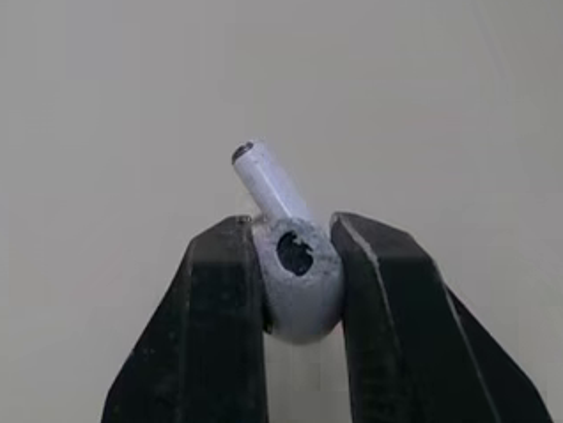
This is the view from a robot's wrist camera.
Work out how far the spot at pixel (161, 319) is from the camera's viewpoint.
74 mm
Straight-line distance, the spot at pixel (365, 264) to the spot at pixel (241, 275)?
15 mm
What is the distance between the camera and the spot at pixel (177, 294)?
76 mm
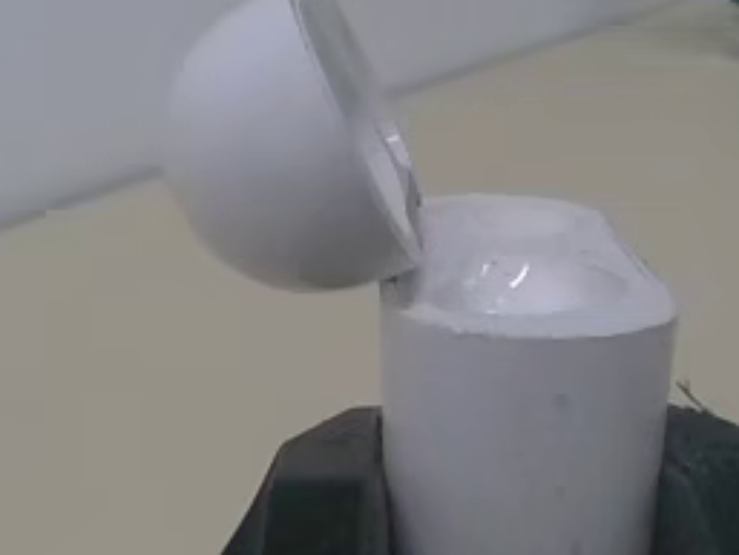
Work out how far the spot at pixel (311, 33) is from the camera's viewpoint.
73 mm
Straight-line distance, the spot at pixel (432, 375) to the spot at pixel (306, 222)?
13 mm
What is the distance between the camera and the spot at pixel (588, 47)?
790 mm
